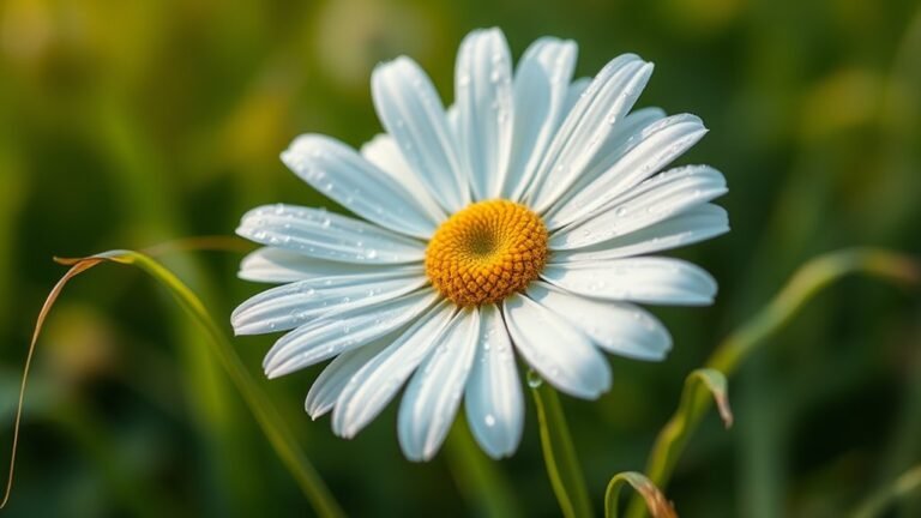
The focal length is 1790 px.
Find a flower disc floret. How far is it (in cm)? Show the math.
Pixel: (487, 252)
Edges: (429, 278), (545, 226)
Size in the image = √((545 - 429)² + (278 - 226)²) = 127 px
True size ≈ 1.5 cm
Distance = focal length × true size / size in the image = 1790 × 1.5 / 127 = 21.1 cm
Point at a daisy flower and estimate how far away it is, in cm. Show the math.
Pixel: (483, 245)
Edges: (264, 363), (703, 133)
Size in the image = √((703 - 264)² + (363 - 133)²) = 496 px
True size ≈ 5.7 cm
Distance = focal length × true size / size in the image = 1790 × 5.7 / 496 = 20.6 cm
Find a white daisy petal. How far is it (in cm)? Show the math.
Pixel: (321, 300)
Edges: (230, 321), (425, 276)
Size in the image = √((425 - 230)² + (321 - 276)²) = 200 px
True size ≈ 2.3 cm
Distance = focal length × true size / size in the image = 1790 × 2.3 / 200 = 20.6 cm
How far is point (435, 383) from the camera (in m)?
0.189
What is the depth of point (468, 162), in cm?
22.7
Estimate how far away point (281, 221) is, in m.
0.214
